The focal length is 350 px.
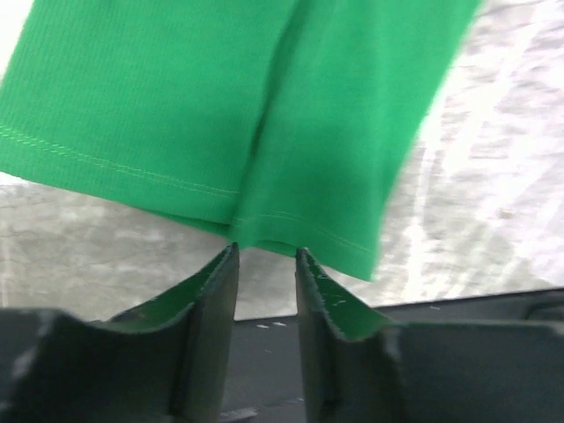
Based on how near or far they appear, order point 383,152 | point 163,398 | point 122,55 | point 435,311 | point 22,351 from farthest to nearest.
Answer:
1. point 435,311
2. point 383,152
3. point 122,55
4. point 163,398
5. point 22,351

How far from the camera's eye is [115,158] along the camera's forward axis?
0.15m

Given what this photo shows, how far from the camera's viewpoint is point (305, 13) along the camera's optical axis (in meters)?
0.15

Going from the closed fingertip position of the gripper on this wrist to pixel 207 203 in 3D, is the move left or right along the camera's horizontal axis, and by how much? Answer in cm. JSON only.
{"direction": "left", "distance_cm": 2.9}

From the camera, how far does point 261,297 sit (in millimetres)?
205

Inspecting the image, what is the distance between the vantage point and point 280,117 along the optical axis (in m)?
0.17

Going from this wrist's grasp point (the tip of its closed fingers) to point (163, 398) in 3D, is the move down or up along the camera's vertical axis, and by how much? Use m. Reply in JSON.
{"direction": "down", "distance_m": 0.018}

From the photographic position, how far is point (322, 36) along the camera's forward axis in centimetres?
16.1

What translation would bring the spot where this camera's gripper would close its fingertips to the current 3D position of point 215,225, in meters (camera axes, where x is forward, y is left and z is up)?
(0.025, 0.027, 0.012)

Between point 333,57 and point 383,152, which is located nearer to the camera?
point 333,57

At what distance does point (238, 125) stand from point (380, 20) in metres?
0.09

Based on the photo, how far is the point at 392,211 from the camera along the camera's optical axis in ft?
0.72

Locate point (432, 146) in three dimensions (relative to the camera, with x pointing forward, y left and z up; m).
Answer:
(0.214, -0.095, 0.042)

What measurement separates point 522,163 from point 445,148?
7.9 centimetres

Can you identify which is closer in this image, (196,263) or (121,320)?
(121,320)

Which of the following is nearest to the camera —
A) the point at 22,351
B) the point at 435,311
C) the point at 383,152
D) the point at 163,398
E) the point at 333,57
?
the point at 22,351

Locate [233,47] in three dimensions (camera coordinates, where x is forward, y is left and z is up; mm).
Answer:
(149, 20, 72)

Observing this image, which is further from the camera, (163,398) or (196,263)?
(196,263)

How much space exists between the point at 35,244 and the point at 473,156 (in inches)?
10.11

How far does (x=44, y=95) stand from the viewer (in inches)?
5.26

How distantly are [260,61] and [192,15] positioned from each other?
33 mm

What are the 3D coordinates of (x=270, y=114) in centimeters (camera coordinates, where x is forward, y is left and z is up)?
(16.4, 0.5, 4.8)

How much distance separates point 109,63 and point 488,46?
0.21 m

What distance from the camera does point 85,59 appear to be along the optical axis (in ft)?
0.44

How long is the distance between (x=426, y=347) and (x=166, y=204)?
0.15 metres

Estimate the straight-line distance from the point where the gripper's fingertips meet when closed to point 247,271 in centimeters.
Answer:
5.1

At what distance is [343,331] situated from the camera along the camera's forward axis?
65 mm
